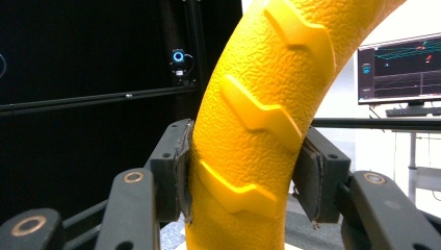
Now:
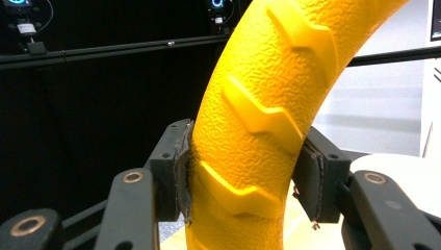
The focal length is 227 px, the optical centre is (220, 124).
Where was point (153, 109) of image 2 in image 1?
[106, 157]
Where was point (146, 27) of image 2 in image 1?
[105, 79]
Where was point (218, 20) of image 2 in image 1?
[179, 72]
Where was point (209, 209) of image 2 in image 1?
moved
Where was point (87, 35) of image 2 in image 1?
[42, 88]
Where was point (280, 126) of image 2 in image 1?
moved
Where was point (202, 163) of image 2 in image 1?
moved
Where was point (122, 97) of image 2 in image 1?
[74, 146]
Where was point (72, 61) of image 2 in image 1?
[21, 114]
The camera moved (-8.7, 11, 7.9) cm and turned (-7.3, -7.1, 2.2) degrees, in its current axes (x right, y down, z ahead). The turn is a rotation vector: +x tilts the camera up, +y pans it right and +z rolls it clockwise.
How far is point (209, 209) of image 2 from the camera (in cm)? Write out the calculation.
Same point in image 1: it moved, so can't triangulate
Depth ≈ 7.9 cm
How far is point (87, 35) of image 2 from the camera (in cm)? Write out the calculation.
Same point in image 1: (42, 88)
Lens distortion: small
Corrected for the turn = (42, 88) rotated by (7.3, 7.1, -2.2) degrees = (78, 68)
Shift in y = 68 - 35 = 33 px
Pixels from centre = 68 - 124 = -56 px
Depth = (focal length * move down - pixels from centre * move ahead) / shift = (227 * 11 - (-56) * 7.9) / 33 = (2497 - (-442.4)) / 33 = 2939.4 / 33 = 89.1 cm
